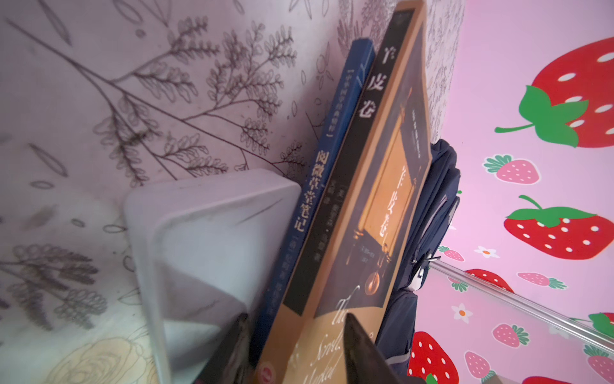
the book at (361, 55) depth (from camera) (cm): 9.7
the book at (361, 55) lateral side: right
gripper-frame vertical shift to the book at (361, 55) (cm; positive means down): -10.0
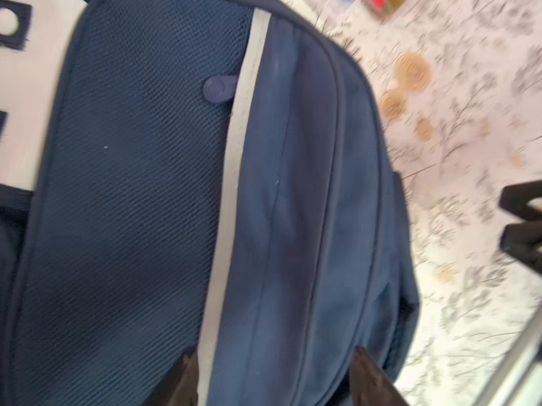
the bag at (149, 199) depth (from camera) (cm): 15.9
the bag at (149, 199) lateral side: left
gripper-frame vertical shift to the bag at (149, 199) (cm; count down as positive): -1.9
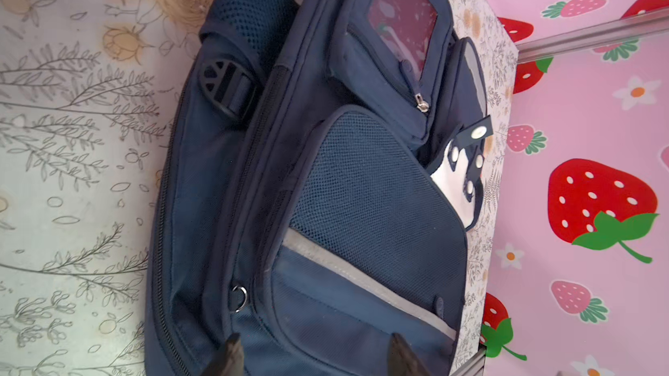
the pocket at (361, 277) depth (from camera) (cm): 18.6
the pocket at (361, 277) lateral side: right
